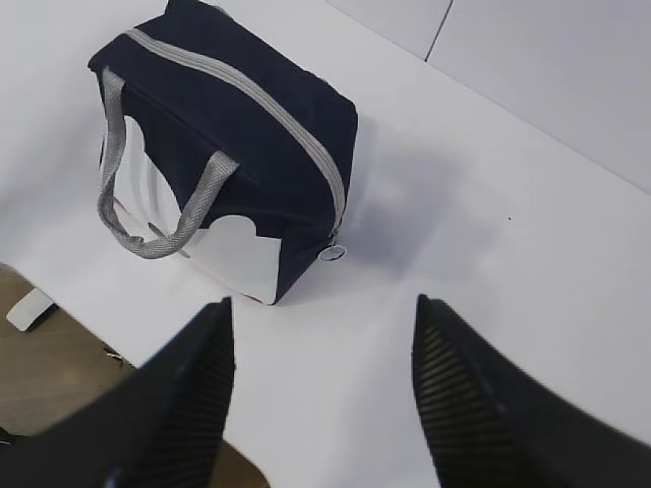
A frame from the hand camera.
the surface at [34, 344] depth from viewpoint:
126 cm
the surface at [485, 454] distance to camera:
7 cm
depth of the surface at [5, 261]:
50 cm
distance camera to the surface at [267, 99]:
37 cm
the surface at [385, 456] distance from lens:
47 cm
